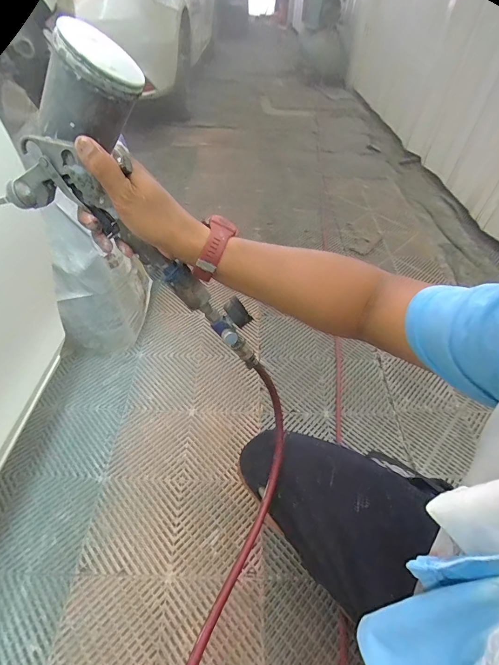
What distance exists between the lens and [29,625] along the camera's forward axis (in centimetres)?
65.9

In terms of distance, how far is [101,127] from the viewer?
1.092 ft

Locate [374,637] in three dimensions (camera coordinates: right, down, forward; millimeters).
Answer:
(103, 253, 277)

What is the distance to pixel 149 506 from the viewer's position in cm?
81.9

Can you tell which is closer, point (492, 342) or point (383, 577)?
point (492, 342)

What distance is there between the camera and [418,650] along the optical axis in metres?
0.26

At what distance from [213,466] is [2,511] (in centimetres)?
50.2

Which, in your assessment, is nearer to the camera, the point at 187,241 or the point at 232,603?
the point at 187,241

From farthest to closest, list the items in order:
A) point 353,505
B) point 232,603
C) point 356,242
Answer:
point 356,242 > point 232,603 > point 353,505

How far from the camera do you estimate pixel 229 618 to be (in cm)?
67.6

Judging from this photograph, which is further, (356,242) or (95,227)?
(356,242)

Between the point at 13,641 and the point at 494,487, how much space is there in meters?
0.89

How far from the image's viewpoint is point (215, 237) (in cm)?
36.6

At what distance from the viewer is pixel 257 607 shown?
2.269ft

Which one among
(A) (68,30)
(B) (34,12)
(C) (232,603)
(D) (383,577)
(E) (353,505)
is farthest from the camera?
(B) (34,12)

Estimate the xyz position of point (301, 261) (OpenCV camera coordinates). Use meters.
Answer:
(0.057, -0.079, 0.369)

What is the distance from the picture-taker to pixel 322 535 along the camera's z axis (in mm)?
506

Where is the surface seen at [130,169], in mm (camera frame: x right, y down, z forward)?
(-117, -160, 328)

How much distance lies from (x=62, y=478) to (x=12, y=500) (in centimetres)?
11.0

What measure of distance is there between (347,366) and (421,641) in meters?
0.87

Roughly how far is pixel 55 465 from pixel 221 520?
45.3 centimetres

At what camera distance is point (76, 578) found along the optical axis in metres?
0.71

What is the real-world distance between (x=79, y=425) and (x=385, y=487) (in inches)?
32.12
